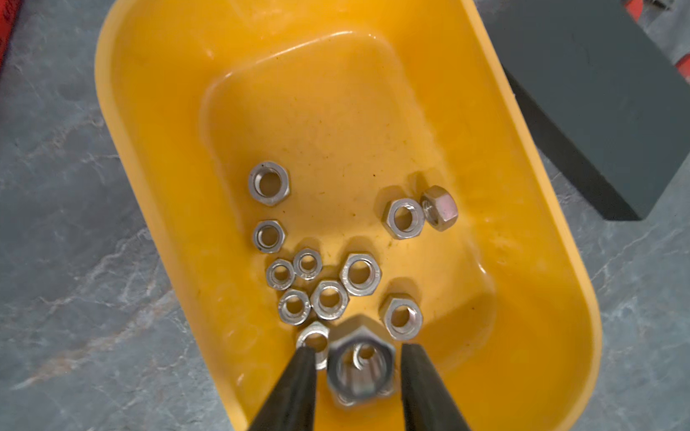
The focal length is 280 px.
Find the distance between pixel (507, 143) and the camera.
Close to 14.2 cm.
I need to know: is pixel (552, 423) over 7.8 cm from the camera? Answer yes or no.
yes
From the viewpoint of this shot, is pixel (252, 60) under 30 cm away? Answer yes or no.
yes
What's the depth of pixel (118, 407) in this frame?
Approximately 16.6 cm.
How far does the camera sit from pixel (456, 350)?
18.8 cm or so.
